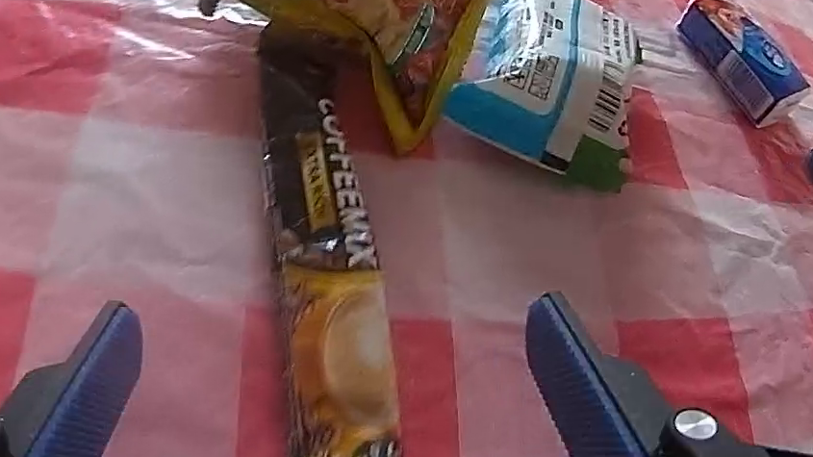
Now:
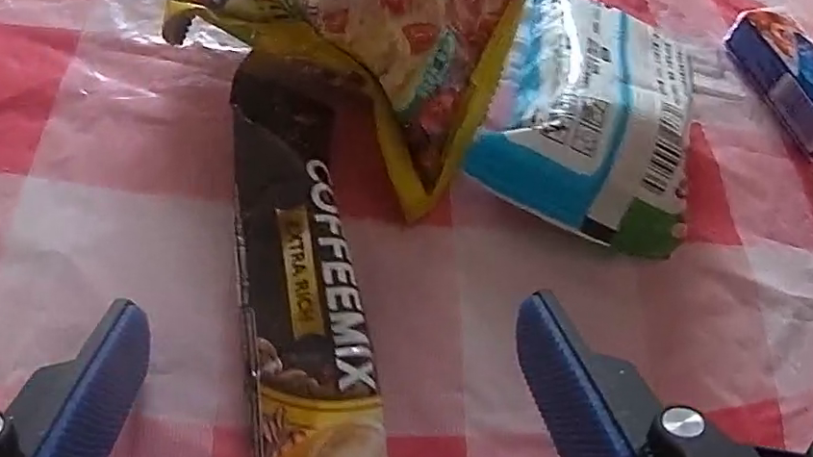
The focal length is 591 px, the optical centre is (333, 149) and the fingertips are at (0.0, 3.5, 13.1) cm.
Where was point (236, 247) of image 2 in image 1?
[263, 165]
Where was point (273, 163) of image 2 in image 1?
[291, 101]
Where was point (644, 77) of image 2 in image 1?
[591, 42]
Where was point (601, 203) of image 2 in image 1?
[556, 139]
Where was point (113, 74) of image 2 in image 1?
[154, 40]
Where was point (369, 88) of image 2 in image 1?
[366, 48]
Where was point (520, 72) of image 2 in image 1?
[490, 44]
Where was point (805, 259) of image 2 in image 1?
[750, 206]
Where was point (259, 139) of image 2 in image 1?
[280, 83]
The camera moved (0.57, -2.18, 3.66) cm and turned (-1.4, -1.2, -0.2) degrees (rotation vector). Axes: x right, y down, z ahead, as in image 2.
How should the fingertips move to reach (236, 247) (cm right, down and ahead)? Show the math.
Same point in image 1: (263, 165)
Lens distortion: small
Without the rotation = (263, 165) rotated by (1.4, 1.2, 0.2) degrees = (276, 150)
Parallax in y = 150 − 247 = -97 px
Pixels from centre = 150 − 149 = 1 px
Depth = (focal length × move down − pixels from centre × move ahead) / parallax = (591 × (-2.18) − 1 × 3.66) / (-97) = (-1288.38 − 3.66) / (-97) = -1292.04 / (-97) = 13.3 cm
Right of the camera = (x − centre x) × depth / focal length = (236 − 333) × 13.3 / 591 = -2.2 cm
Down from the camera = (y − centre y) × depth / focal length = (247 − 149) × 13.3 / 591 = 2.2 cm
Offset = (right, down, depth) − fingertips = (-2.2, 2.2, 13.3) − (0.0, 3.5, 13.1) = (-2.2, -1.3, 0.2) cm
Would the fingertips close on that exact spot? maybe
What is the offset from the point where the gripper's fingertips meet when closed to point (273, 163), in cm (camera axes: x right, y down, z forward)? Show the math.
Same point in image 1: (291, 101)
Lens distortion: small
Without the rotation = (291, 101) rotated by (1.4, 1.2, 0.2) degrees = (304, 86)
Parallax in y = 86 − 163 = -77 px
Pixels from centre = 86 − 149 = -63 px
Depth = (focal length × move down − pixels from centre × move ahead) / parallax = (591 × (-2.18) − (-63) × 3.66) / (-77) = (-1288.38 − (-230.58)) / (-77) = -1057.8 / (-77) = 13.7 cm
Right of the camera = (x − centre x) × depth / focal length = (273 − 333) × 13.7 / 591 = -1.4 cm
Down from the camera = (y − centre y) × depth / focal length = (163 − 149) × 13.7 / 591 = 0.3 cm
Offset = (right, down, depth) − fingertips = (-1.4, 0.3, 13.7) − (0.0, 3.5, 13.1) = (-1.4, -3.2, 0.6) cm
Would the fingertips close on that exact spot? no
